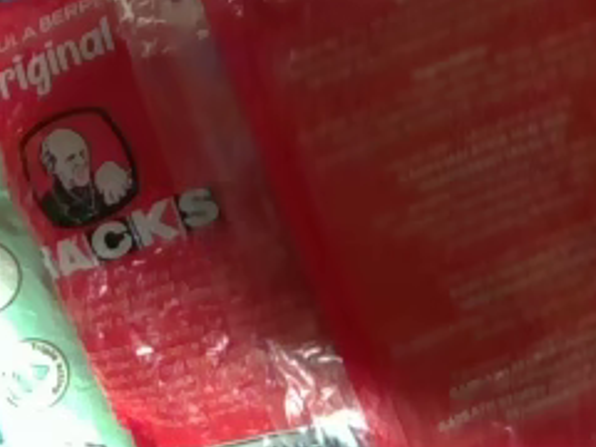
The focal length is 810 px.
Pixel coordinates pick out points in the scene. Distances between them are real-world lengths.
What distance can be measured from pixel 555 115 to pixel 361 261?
1.39 inches

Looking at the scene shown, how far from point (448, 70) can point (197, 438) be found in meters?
0.067

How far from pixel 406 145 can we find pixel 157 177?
0.120 ft

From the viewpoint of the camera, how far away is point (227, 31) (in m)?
0.116

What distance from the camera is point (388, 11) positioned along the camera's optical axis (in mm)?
117

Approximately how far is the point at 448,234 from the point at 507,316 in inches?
0.59

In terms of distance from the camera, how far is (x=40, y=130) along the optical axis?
4.68 inches

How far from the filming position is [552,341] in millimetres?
125

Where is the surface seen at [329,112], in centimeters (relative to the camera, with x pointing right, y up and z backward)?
(0.4, 1.6, -11.8)

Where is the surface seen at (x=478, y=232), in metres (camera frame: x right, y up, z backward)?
(0.026, -0.001, -0.122)

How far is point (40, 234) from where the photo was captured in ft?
0.400

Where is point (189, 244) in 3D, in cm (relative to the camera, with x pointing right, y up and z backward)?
(-1.6, -0.3, -12.0)

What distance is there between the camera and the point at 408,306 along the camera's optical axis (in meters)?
0.122

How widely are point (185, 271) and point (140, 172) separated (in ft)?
0.053

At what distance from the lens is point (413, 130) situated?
11.9 cm

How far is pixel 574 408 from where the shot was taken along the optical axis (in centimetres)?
12.7

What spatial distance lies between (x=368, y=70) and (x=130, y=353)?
5.6 cm

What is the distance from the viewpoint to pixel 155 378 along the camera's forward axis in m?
0.125
